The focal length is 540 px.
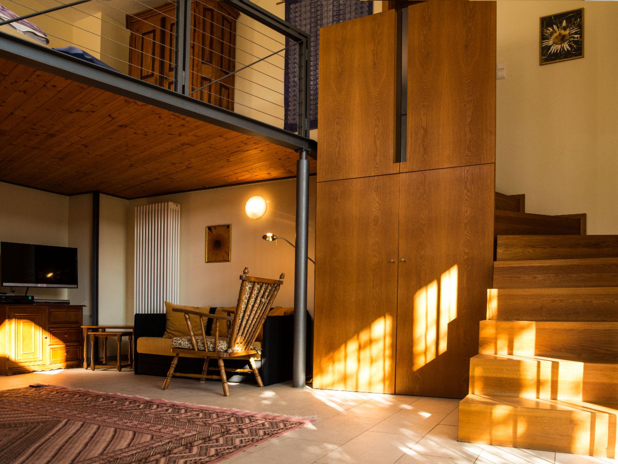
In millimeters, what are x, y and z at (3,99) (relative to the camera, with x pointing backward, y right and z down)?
(-3855, -2182, -945)

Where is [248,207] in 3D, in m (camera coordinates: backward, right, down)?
(-6.20, -0.69, -0.28)

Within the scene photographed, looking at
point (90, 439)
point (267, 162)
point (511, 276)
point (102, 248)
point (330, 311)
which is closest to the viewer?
point (90, 439)

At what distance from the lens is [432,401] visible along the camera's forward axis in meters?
4.09

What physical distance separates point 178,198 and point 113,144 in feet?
7.69

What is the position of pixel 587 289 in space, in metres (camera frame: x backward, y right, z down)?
(-3.49, 1.80, 0.37)

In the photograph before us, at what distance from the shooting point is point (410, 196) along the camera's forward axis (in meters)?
4.49

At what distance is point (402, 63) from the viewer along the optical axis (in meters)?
4.66

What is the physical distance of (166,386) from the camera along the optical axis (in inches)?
180

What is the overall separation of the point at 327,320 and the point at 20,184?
173 inches

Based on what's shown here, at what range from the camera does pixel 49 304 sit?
619 cm

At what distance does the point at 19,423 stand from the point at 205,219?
3.87m

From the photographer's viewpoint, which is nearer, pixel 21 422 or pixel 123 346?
pixel 21 422

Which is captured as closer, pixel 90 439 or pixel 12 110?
pixel 90 439

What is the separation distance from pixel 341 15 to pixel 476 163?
9.44ft

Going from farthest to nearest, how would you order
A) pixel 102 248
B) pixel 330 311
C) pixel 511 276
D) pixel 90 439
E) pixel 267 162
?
1. pixel 102 248
2. pixel 267 162
3. pixel 330 311
4. pixel 511 276
5. pixel 90 439

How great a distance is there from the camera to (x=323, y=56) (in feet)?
16.3

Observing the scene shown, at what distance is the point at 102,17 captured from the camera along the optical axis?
744 centimetres

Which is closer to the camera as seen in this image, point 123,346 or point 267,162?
point 267,162

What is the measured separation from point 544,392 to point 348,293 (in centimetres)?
194

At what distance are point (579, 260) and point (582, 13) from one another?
8.91 ft

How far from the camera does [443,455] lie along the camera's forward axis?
104 inches

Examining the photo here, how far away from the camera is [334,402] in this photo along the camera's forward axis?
409 centimetres
